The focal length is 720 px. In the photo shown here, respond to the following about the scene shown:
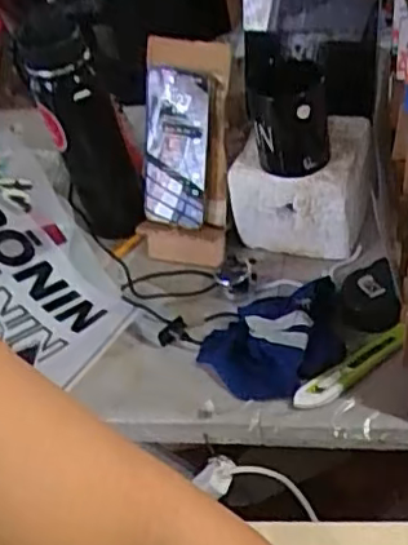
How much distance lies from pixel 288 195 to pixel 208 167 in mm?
112

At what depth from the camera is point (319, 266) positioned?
86.8 centimetres

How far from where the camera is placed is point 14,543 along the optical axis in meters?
0.267

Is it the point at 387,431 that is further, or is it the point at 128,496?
the point at 387,431

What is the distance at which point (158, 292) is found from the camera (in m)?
0.901

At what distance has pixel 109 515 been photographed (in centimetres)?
28.8

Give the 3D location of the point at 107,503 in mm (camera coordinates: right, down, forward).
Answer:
(-39, 93, 289)

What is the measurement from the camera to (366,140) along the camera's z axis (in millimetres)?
890

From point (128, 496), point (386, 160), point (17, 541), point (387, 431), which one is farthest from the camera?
point (386, 160)

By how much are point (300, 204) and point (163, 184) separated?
243 millimetres

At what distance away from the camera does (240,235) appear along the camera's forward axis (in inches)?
36.98

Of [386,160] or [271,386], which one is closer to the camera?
[271,386]

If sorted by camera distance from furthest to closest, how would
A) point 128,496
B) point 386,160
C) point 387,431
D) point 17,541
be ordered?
1. point 386,160
2. point 387,431
3. point 128,496
4. point 17,541

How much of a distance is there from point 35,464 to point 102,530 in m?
0.040

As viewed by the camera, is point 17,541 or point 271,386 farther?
point 271,386

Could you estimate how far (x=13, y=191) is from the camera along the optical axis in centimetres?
92.5

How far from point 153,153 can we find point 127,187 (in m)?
0.074

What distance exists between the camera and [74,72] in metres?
0.855

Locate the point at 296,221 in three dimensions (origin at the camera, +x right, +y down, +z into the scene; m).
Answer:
(0.113, -0.060, 0.883)

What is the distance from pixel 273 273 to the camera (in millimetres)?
892

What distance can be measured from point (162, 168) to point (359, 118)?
0.278m

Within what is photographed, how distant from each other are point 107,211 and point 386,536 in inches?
26.04

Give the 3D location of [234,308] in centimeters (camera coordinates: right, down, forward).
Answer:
(3.7, 4.3, 87.0)
